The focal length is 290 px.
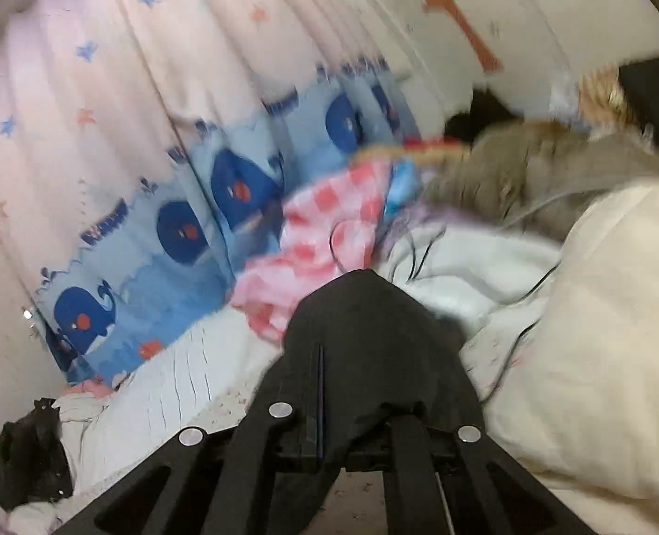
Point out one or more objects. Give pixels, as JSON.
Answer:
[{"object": "pink checked bag", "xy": [324, 237]}, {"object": "black jacket", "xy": [362, 331]}, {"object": "cream coat", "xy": [605, 349]}]

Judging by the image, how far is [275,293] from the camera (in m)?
0.548

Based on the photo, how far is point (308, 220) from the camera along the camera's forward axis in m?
0.743

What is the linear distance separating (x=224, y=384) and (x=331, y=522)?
0.396 metres

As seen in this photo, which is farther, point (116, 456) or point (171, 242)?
point (171, 242)

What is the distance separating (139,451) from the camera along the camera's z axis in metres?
0.478

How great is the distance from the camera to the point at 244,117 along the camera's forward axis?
2.407 ft

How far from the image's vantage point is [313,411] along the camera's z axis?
80mm

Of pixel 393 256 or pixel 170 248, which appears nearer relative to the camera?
pixel 393 256

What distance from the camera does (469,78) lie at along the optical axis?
783mm

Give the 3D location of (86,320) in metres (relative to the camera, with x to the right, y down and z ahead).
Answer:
(-0.855, 0.176, 0.737)

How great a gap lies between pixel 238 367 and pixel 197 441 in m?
0.551

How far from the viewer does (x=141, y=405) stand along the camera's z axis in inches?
23.89

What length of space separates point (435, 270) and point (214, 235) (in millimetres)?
569

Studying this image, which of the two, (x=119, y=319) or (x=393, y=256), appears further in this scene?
(x=119, y=319)

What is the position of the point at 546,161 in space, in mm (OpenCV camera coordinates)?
(357, -179, 352)

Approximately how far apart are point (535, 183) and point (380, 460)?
1.437 feet

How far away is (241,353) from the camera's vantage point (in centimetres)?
59.4
